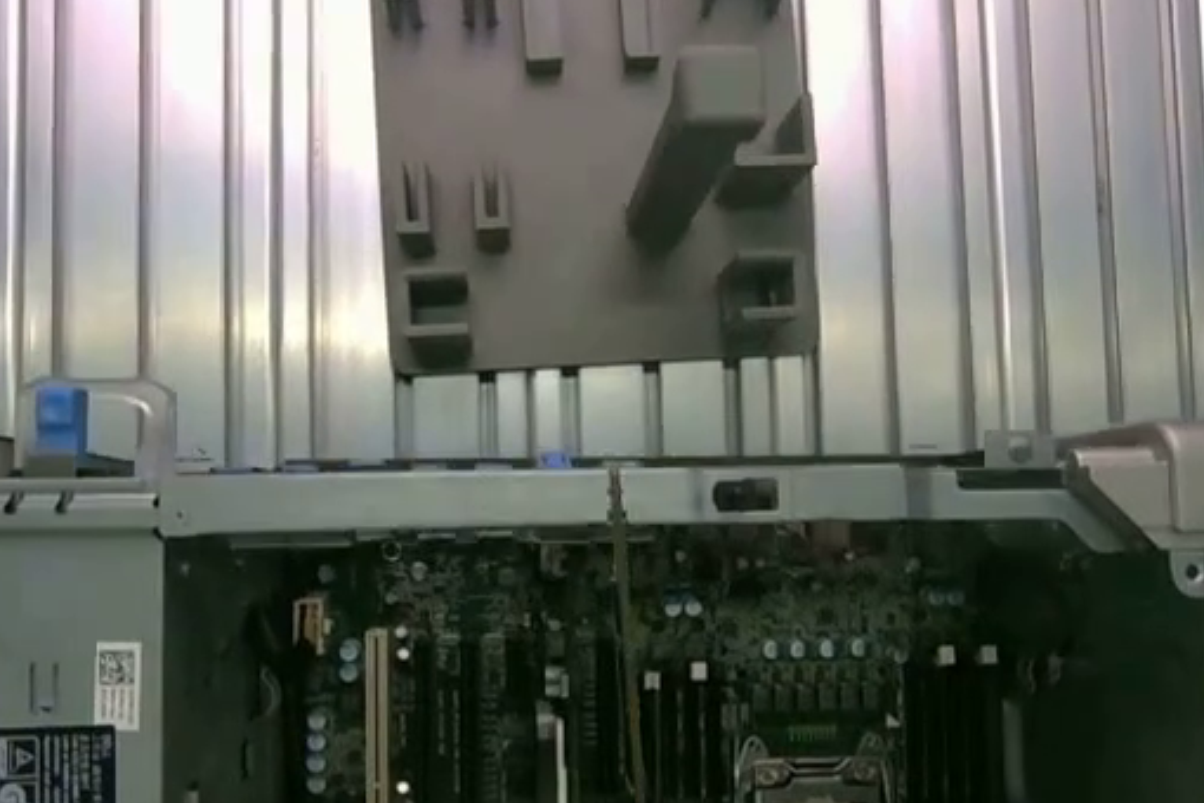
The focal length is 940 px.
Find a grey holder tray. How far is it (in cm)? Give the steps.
Position in the image: (596, 112)
Opposite edges: (381, 149), (810, 125)
Size in the image = √((810 − 381)² + (149 − 125)²) = 430 px
Real size ≈ 20.0 cm
Distance = focal length × real size / size in the image = 940 × 20.0 / 430 = 43.7 cm
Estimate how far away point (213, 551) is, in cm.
31.6
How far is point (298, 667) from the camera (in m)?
0.41
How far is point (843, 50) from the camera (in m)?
0.47
